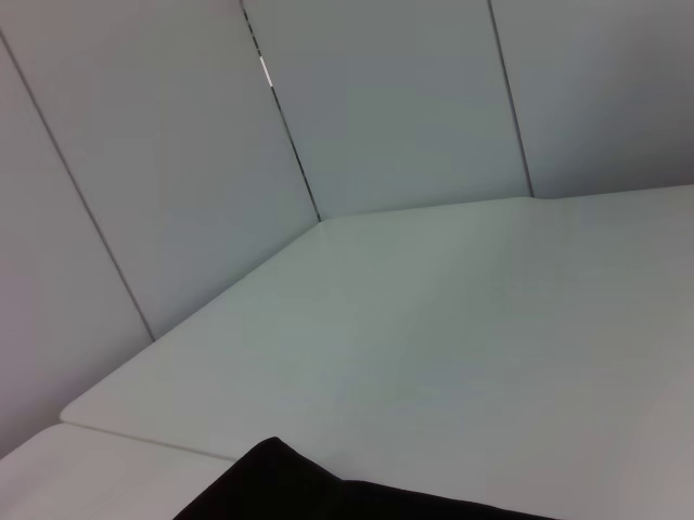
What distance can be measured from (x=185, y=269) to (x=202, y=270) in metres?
0.03

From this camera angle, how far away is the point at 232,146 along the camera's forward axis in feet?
3.50

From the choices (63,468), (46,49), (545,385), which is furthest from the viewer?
(46,49)

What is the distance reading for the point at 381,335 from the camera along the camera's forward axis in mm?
728

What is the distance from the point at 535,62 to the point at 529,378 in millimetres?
482

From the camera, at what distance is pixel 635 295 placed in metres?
0.63

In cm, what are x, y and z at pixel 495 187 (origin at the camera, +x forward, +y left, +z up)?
(99.8, -21.5, 11.3)

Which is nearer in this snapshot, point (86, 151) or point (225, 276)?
point (86, 151)

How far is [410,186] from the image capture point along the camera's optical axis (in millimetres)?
1080

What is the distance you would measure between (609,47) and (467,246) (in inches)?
11.76

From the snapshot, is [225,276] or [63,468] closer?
[63,468]

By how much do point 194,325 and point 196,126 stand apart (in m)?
0.31

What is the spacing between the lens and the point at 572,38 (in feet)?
2.73

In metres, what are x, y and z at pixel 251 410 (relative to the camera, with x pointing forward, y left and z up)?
(0.675, 0.105, -0.152)

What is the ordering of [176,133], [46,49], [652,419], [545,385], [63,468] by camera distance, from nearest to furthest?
[652,419] < [545,385] < [63,468] < [46,49] < [176,133]

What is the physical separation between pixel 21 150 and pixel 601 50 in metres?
0.73

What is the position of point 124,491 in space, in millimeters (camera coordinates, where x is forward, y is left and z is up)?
(617, 213, -213)

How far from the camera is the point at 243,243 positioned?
3.588 ft

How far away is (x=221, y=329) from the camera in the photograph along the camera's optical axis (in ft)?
2.94

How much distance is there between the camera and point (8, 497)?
67.7 cm

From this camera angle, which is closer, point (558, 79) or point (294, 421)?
point (294, 421)

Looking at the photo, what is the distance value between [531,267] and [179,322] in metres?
0.54

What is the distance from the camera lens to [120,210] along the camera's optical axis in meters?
0.93
